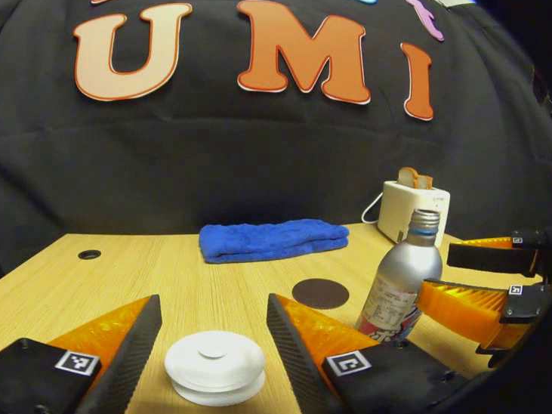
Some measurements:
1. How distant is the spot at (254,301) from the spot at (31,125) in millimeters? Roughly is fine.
715 mm
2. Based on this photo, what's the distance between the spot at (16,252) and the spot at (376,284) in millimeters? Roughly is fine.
852 mm
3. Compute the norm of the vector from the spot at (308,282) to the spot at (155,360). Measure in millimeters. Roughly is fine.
305 mm
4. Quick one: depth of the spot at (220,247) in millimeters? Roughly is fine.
514 mm
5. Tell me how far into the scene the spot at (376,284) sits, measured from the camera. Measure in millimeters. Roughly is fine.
206 mm
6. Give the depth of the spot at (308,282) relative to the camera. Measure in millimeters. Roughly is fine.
435 mm
